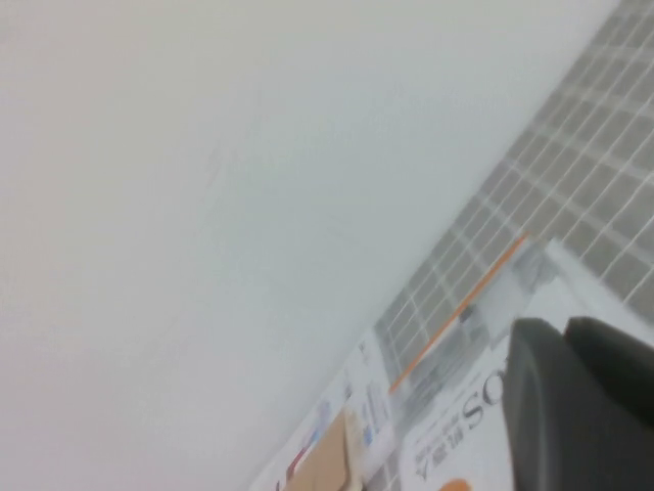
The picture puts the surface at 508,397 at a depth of 12cm.
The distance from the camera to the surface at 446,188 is 76cm.
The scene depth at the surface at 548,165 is 64cm.
